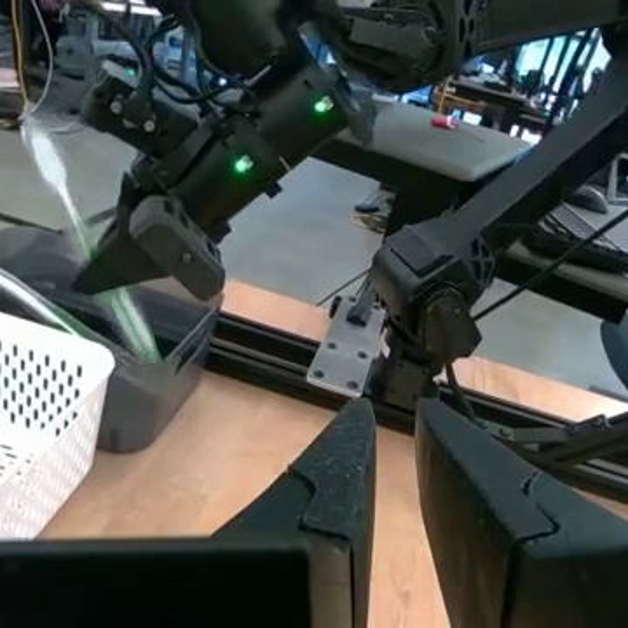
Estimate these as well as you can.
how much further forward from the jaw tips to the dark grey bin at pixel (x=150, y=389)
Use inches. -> 9.3 in
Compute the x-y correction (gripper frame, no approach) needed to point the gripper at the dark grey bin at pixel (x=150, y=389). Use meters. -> Left 0.135 m, down 0.115 m
